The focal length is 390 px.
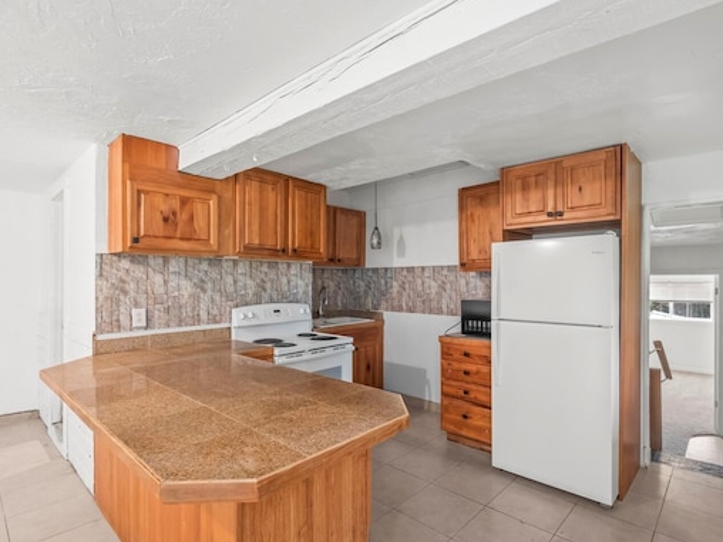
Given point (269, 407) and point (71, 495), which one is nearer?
point (269, 407)

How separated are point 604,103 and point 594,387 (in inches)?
64.8

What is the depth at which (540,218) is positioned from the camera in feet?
9.03

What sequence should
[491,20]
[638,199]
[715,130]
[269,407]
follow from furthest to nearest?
[638,199], [715,130], [269,407], [491,20]

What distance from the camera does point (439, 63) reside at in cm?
128

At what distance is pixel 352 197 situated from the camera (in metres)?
4.82

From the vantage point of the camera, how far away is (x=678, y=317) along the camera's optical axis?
24.8 feet

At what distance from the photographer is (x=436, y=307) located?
13.5 ft

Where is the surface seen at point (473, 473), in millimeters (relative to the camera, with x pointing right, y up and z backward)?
(817, -1472, -2775)

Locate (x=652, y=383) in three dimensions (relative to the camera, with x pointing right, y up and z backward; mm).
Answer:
(2554, -987, -3285)

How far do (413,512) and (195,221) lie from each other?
231cm

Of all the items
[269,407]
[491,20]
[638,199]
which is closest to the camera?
[491,20]

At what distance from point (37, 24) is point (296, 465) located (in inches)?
65.4

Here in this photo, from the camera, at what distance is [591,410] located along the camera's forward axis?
236 cm

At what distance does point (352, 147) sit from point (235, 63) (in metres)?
1.10

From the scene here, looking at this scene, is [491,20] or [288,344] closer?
[491,20]

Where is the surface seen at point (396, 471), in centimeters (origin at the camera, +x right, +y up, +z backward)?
(26, -147, -282)

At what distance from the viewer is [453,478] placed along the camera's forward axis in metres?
2.70

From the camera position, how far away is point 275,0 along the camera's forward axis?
48.5 inches

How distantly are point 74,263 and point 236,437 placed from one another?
2.46 meters

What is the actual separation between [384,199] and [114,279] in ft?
9.52

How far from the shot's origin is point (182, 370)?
6.76 feet

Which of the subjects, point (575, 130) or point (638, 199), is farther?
point (638, 199)
